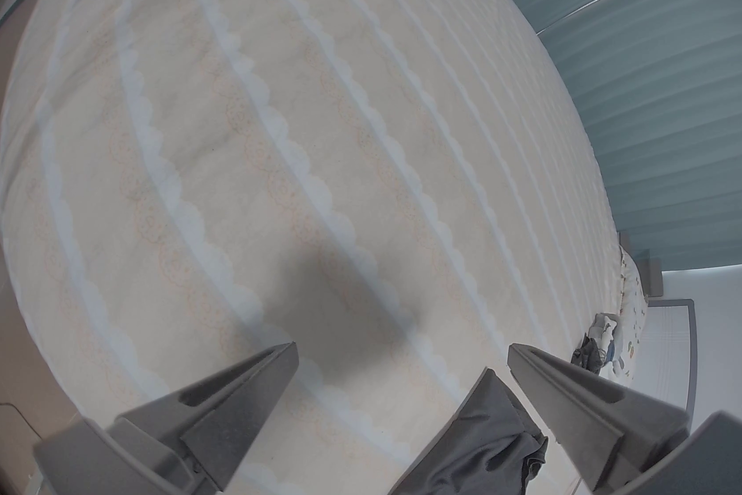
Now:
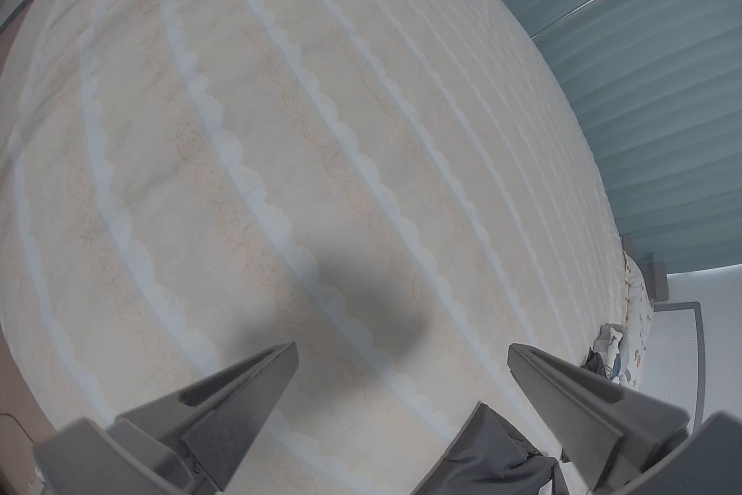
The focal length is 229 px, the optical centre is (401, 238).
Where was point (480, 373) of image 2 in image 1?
[487, 341]
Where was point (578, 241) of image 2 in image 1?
[576, 231]
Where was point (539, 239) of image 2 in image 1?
[540, 224]
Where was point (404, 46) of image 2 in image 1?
[423, 41]
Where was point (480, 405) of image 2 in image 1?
[487, 371]
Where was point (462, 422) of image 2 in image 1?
[470, 385]
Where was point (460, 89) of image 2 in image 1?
[471, 83]
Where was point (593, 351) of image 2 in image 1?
[588, 337]
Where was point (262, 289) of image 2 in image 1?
[306, 248]
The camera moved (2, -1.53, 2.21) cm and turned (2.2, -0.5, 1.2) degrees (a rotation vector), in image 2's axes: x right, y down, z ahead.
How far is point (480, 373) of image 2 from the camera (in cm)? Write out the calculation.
Match in image 1: (487, 341)
Lens distortion: too large to triangulate
Depth ≈ 19.7 cm
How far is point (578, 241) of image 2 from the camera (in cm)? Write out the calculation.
Match in image 1: (576, 231)
Lens distortion: too large to triangulate
Depth ≈ 42.3 cm
